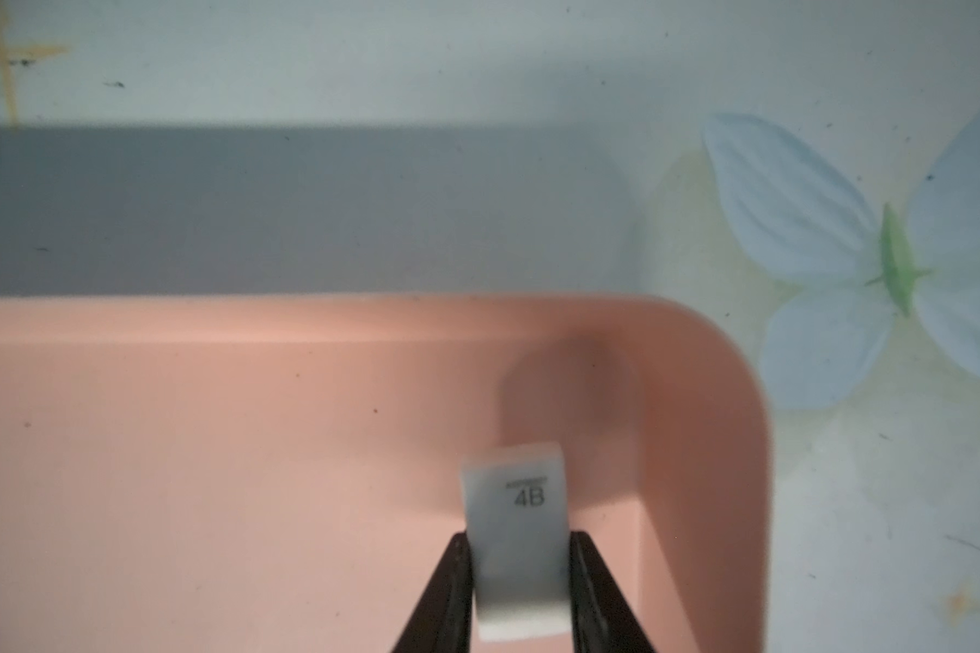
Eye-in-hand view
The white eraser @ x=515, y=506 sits 9 centimetres from the camera.
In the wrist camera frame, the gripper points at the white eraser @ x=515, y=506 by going up.
